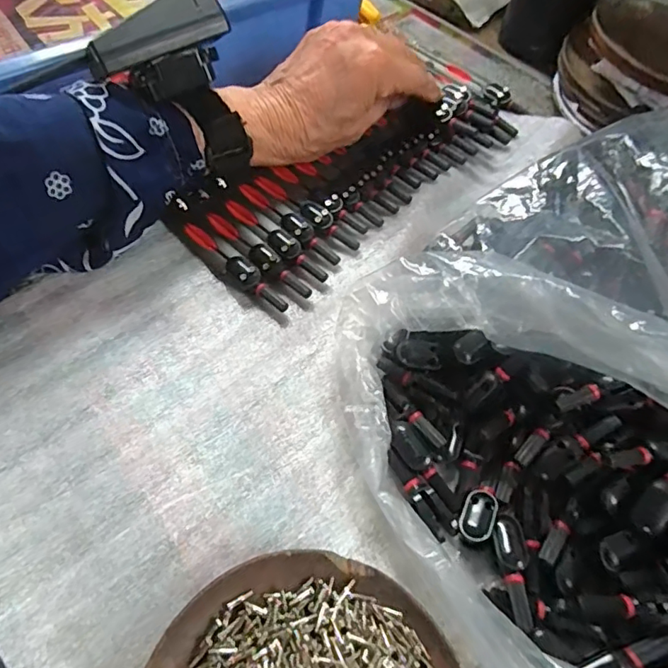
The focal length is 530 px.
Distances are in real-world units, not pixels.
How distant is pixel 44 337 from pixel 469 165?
28.3cm

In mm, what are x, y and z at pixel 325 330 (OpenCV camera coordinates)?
(-5, -2, 276)

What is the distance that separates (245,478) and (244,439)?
0.057 ft

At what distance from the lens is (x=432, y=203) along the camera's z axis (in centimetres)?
33.7

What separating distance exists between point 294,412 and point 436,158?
208 mm

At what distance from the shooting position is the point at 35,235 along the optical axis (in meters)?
0.233

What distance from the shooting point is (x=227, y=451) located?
242mm

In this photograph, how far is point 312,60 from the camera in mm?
295

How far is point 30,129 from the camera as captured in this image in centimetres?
21.7

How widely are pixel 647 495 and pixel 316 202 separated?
21.6 cm

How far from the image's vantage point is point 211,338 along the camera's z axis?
0.273 meters

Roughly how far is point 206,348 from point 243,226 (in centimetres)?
8.1

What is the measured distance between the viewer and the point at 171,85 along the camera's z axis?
0.250 m

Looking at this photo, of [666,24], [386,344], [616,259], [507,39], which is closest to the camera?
[616,259]

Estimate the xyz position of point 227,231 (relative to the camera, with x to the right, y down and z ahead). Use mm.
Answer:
(-63, -60, 304)

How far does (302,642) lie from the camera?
19.0 centimetres

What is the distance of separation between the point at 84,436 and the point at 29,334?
0.065m

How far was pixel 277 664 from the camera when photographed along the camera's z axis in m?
0.185

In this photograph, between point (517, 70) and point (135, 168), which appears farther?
point (517, 70)

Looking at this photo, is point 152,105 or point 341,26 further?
point 341,26

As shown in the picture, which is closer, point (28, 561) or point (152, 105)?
point (28, 561)

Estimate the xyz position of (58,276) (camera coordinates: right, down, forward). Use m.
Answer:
(-0.152, -0.032, 0.280)

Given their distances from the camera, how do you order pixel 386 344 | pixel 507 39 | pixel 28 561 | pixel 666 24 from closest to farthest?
pixel 28 561 → pixel 386 344 → pixel 666 24 → pixel 507 39
